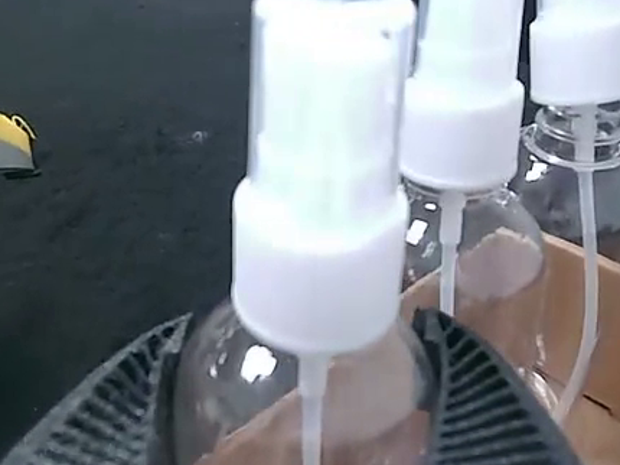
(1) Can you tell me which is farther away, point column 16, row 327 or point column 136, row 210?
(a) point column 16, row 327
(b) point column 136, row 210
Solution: b
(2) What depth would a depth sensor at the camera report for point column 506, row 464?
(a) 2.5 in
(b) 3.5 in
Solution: b
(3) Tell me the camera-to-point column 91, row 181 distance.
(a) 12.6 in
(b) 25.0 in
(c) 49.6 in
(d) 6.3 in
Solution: a
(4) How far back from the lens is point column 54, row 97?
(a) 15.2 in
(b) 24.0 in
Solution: a
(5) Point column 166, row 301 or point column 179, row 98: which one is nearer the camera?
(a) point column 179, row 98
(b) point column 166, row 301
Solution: b
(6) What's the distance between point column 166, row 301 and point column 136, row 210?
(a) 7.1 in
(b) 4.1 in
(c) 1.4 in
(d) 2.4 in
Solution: d
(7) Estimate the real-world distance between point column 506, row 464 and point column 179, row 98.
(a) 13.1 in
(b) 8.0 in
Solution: a
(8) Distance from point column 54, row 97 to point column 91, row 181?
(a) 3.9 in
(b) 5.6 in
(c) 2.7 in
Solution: a
